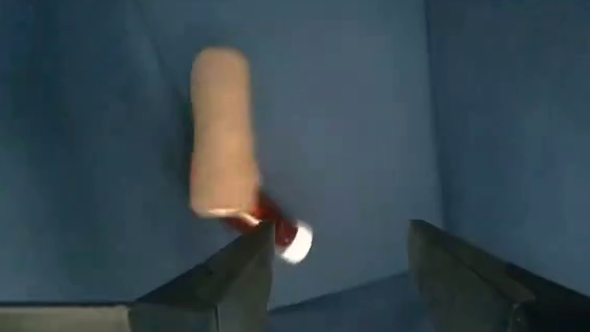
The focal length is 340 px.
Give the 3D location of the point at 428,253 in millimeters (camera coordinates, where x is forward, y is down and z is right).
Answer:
(88, 23, 36)

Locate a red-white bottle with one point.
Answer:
(278, 227)

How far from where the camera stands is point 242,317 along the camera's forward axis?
72 millimetres

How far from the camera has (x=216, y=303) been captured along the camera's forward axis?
0.058 metres

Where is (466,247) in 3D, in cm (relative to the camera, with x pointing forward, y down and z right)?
(8.0, 2.0, 4.2)

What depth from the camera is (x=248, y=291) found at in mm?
76

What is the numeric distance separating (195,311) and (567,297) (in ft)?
0.208

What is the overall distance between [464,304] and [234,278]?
5.0cm

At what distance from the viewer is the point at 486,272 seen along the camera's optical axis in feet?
0.219

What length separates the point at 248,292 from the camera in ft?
0.250

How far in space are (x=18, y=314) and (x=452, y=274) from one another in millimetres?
78

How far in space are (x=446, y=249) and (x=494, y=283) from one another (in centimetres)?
1.8

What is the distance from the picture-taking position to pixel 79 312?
0.035m

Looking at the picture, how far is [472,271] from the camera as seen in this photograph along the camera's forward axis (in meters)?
0.068

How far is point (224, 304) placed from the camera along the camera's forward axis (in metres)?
0.062
